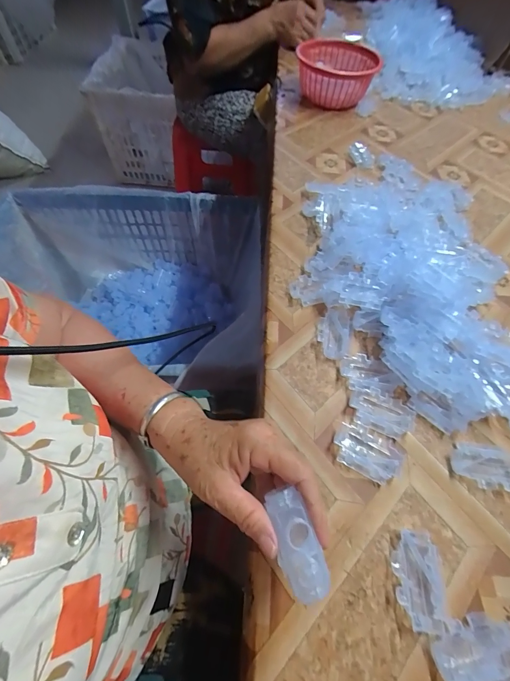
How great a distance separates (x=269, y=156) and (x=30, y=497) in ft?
3.274

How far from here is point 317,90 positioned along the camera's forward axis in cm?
66.5

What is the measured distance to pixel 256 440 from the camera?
0.749 ft

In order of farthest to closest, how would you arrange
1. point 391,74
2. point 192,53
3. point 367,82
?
point 192,53 → point 391,74 → point 367,82

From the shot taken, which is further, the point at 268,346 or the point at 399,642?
the point at 268,346

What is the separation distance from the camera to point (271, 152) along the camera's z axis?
2.926ft

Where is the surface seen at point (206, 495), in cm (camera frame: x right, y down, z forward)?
(-3.6, 11.4, 22.3)

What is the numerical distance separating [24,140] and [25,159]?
12.4 centimetres

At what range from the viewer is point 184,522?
364 mm

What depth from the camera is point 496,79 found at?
749mm

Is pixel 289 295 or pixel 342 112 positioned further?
pixel 342 112

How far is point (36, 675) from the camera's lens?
0.161 meters

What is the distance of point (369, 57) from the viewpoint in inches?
26.97

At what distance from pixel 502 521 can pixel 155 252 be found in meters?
1.243

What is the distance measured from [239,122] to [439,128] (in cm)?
60.2

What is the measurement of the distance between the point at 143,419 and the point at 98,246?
3.508 feet

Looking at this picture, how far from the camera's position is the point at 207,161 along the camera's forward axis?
1.528 meters

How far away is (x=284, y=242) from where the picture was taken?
482 mm

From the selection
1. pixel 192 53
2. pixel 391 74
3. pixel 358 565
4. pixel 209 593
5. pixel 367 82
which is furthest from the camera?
pixel 192 53

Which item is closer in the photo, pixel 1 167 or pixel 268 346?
pixel 268 346

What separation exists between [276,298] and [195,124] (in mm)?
954

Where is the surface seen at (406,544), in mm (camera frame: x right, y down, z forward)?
(140, 189, 281)

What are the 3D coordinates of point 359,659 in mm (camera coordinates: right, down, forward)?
(83, 253, 241)
